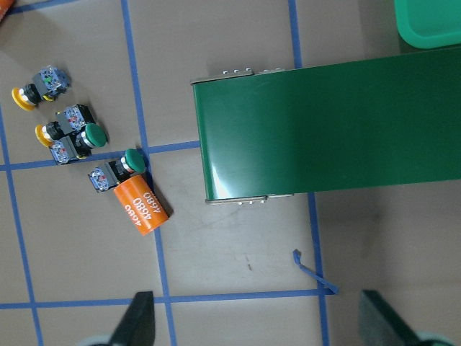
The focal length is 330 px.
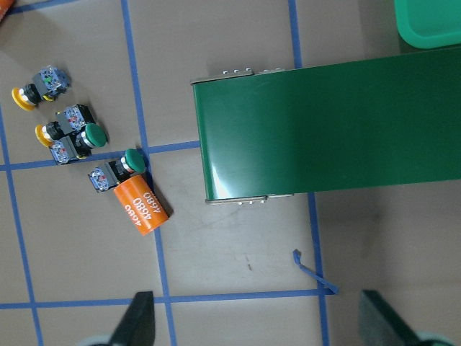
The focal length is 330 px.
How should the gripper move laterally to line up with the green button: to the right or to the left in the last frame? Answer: Left
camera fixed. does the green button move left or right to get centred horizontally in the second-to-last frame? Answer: Right
